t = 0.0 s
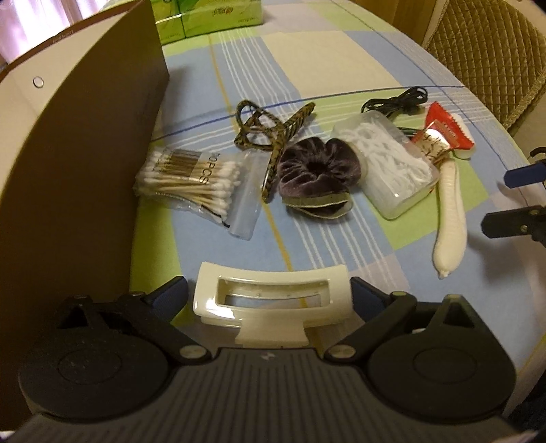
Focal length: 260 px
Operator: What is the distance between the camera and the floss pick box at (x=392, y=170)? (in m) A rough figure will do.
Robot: Approximately 0.17 m.
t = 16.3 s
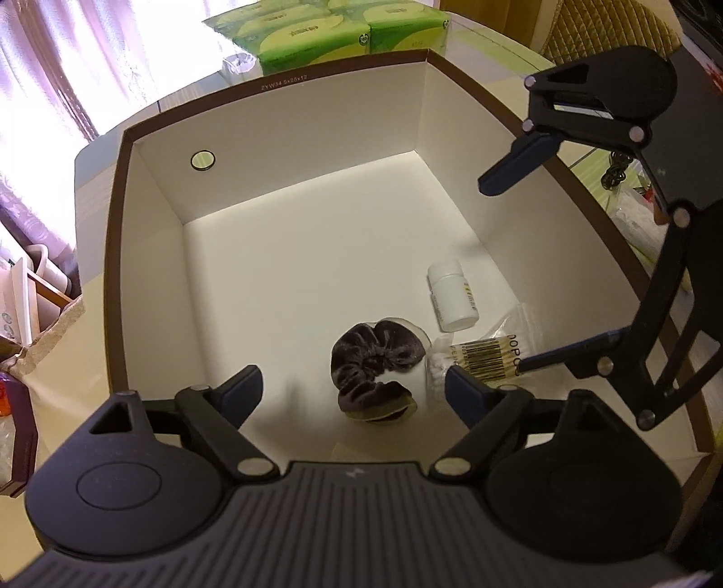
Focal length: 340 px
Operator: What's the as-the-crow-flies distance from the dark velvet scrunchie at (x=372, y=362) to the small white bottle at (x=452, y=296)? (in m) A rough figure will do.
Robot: Straight line: 0.07 m.
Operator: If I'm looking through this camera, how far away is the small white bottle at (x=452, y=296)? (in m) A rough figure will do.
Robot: Close to 0.22 m.
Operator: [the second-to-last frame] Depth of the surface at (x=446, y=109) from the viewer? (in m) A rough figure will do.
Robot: It's roughly 0.25 m from the lens.
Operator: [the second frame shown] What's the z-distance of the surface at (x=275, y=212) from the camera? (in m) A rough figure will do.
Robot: Roughly 0.28 m from the viewpoint.
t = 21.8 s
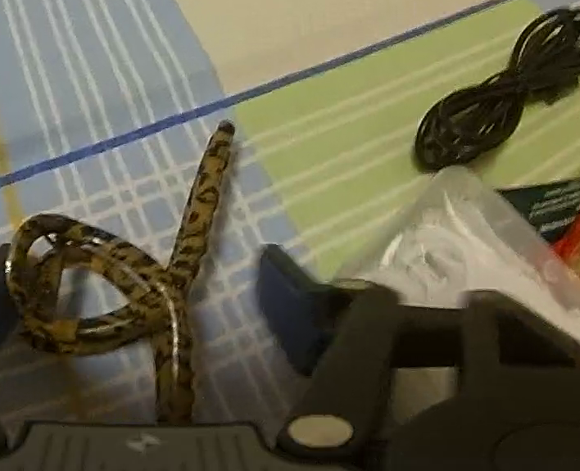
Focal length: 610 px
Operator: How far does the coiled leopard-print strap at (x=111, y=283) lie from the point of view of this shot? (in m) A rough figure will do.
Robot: I'd estimate 0.15 m.
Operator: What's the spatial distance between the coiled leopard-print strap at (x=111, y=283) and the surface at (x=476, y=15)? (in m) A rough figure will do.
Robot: About 0.17 m apart.
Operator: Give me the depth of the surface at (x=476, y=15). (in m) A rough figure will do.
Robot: About 0.23 m.
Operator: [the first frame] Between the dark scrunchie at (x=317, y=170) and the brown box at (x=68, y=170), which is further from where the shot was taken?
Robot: I think the dark scrunchie.
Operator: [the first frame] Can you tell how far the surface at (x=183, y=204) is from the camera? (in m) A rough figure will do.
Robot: It's roughly 0.18 m from the lens.
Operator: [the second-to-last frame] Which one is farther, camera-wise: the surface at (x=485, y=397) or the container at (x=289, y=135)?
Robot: The container at (x=289, y=135) sits farther back.
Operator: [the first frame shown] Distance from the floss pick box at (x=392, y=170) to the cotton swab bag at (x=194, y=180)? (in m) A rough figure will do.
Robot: Roughly 0.14 m in a straight line.
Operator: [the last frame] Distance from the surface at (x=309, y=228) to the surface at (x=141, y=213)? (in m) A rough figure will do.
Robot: Roughly 0.05 m.
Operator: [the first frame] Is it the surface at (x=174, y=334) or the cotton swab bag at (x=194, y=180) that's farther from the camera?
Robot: That would be the cotton swab bag at (x=194, y=180).
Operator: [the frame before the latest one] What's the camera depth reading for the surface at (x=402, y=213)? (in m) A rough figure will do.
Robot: 0.28 m from the camera.
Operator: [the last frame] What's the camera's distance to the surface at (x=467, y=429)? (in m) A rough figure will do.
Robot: About 0.07 m.
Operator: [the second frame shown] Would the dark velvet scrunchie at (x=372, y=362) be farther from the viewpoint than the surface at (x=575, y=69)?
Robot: yes
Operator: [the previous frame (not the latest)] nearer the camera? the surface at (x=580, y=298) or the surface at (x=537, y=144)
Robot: Pretty sure it's the surface at (x=537, y=144).
